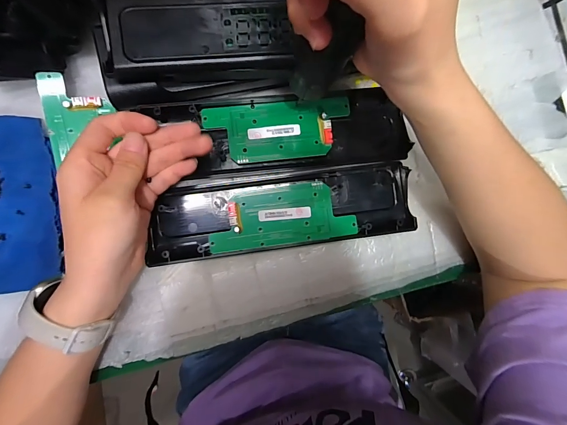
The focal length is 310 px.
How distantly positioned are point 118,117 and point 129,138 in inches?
0.67

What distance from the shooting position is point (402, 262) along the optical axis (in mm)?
315

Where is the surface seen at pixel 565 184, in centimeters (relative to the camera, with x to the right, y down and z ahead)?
(29.3, -2.9, 32.4)

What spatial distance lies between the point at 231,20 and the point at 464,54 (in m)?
0.249

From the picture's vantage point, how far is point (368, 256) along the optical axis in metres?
0.309

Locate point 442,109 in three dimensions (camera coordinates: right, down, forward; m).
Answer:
(0.089, -0.058, 0.175)

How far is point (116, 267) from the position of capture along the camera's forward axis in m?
0.217

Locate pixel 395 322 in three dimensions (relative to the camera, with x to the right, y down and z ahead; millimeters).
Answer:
(398, 390, 1109)

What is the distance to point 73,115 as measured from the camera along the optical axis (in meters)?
0.269

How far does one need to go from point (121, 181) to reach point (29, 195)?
0.440 ft

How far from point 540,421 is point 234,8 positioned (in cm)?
34.8

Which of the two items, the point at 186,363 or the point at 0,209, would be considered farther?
the point at 186,363

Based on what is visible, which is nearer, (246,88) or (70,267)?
(70,267)

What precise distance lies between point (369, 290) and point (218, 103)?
233 mm

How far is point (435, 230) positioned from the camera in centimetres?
31.8

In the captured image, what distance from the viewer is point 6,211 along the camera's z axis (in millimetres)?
277

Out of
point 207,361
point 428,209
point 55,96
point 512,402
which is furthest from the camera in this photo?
point 207,361

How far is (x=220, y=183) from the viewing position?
0.990 ft

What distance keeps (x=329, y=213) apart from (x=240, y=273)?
0.335 feet

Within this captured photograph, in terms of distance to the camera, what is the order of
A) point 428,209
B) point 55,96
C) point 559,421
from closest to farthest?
point 559,421 < point 55,96 < point 428,209

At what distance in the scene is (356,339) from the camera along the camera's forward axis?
464 mm

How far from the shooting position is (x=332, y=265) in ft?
1.010

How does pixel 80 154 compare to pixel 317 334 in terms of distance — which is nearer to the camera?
pixel 80 154
